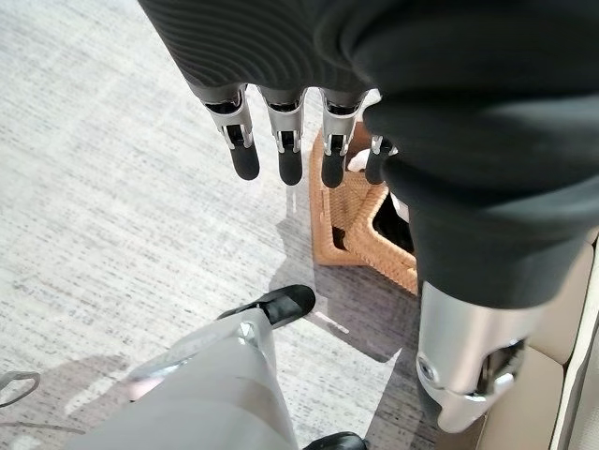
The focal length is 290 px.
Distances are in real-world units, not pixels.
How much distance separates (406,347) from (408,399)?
0.100m

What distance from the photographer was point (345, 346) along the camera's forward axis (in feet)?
1.925

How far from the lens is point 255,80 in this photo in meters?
0.091

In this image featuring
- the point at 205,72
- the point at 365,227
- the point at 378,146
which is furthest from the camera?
the point at 365,227

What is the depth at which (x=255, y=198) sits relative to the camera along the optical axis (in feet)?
2.030

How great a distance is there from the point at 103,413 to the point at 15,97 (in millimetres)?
624

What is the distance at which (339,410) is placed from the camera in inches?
21.93

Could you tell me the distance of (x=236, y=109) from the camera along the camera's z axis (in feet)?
0.424

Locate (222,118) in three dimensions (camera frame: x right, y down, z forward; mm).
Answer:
(-39, -57, 134)

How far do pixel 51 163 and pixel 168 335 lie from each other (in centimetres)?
39.6

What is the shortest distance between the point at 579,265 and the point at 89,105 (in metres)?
0.929

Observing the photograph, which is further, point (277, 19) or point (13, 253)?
point (13, 253)

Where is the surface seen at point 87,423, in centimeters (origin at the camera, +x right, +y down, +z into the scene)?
(-36.1, 29.7, 47.3)

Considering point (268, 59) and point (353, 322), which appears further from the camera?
point (353, 322)

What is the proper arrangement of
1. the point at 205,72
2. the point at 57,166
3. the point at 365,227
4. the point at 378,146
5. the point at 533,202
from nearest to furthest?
the point at 533,202 < the point at 205,72 < the point at 378,146 < the point at 365,227 < the point at 57,166

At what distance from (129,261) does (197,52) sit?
0.553 metres

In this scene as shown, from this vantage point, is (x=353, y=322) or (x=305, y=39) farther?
(x=353, y=322)

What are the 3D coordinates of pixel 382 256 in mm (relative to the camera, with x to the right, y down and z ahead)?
(115, 22, 440)

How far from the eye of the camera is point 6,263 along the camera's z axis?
49.7 cm

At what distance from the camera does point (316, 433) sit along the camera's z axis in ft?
1.772

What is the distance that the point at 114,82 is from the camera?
2.010 feet

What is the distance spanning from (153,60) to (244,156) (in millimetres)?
671

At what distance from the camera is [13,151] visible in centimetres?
54.0
